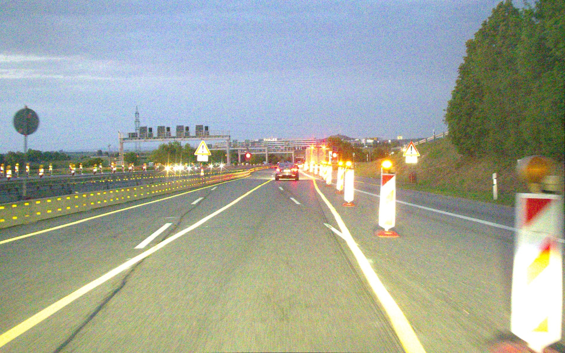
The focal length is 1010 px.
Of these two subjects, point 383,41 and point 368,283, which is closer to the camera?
point 368,283

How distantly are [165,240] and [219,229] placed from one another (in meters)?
3.02

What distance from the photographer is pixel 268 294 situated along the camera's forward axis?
37.3ft

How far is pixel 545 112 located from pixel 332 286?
37.7 m

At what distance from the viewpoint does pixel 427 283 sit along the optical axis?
492 inches

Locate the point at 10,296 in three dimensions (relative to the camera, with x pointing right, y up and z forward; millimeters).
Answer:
(-2980, -1350, 11123)

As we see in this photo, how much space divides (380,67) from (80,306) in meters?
11.2

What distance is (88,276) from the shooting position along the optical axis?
12927mm

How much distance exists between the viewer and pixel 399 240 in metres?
19.2

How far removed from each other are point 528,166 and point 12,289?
4298 centimetres

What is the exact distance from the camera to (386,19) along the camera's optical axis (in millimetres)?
20282

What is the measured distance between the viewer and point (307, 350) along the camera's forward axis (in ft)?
26.8

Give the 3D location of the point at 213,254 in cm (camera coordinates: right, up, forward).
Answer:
(-108, -130, 1609)

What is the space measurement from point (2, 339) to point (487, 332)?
13.7ft

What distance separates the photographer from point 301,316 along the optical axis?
981cm

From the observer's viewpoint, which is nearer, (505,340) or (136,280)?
(505,340)

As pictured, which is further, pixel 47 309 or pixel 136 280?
pixel 136 280

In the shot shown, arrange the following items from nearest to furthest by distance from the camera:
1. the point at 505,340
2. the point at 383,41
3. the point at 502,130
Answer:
the point at 505,340, the point at 383,41, the point at 502,130

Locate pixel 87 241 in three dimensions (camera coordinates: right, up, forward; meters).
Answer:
(-3.53, -1.25, 18.40)

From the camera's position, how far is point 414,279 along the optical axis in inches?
505

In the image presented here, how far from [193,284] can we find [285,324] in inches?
122

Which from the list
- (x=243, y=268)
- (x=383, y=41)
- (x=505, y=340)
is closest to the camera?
(x=505, y=340)

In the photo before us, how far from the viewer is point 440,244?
18.3 meters
